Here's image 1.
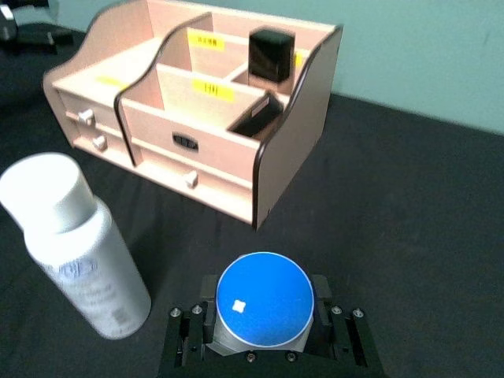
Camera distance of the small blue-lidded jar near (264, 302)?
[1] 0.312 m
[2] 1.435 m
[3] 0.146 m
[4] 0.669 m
[3]
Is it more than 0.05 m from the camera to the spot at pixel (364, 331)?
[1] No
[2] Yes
[2]
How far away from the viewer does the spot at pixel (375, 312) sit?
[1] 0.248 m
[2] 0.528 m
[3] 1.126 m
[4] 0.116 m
[1]
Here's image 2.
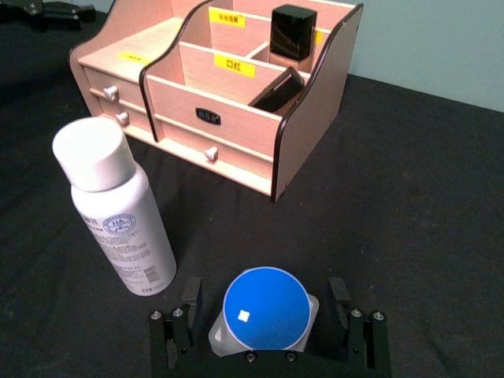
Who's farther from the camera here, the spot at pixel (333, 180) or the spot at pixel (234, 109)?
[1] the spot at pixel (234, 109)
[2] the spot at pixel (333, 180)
[2]
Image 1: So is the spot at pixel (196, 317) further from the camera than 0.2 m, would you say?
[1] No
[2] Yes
[1]
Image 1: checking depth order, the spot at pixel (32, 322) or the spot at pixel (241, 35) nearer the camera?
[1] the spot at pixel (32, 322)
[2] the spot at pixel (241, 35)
[1]
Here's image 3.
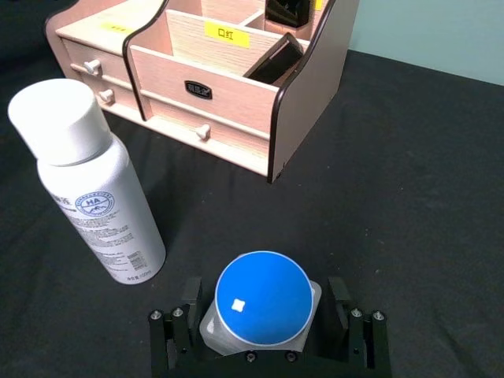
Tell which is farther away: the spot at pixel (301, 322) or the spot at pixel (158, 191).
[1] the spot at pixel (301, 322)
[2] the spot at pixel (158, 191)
[2]
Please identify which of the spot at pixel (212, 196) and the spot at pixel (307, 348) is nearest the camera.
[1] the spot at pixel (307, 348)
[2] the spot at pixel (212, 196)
[1]
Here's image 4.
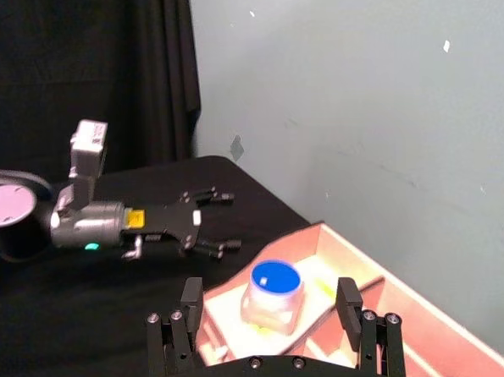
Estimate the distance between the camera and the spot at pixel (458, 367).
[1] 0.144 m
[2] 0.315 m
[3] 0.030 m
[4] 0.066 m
[2]
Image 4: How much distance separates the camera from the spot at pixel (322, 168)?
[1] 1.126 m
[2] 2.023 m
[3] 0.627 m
[3]
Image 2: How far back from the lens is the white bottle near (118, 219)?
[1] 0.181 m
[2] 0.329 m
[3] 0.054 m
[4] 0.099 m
[1]
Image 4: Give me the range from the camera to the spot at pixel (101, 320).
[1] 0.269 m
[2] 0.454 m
[2]
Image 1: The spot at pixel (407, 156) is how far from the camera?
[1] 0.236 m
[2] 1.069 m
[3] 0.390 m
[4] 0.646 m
[3]
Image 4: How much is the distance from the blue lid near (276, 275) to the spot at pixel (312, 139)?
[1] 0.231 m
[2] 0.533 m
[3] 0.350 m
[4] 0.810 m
[3]
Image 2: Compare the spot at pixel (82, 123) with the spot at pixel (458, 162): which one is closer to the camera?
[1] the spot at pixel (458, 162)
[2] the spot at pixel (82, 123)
[2]
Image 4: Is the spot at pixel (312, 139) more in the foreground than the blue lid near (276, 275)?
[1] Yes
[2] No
[2]
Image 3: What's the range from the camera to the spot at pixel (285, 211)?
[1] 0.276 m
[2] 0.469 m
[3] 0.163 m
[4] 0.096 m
[1]
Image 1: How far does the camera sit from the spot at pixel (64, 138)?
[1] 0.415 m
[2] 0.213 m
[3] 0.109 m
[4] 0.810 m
[1]
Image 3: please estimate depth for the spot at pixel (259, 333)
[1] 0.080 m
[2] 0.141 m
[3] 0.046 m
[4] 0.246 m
[2]
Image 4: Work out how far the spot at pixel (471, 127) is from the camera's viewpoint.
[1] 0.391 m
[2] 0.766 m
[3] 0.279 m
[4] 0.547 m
[1]
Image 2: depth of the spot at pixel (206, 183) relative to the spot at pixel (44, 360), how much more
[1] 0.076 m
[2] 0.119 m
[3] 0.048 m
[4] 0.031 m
[2]
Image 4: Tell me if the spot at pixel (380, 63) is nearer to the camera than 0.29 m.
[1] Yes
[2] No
[2]
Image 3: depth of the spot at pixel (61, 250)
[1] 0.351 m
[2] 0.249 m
[2]
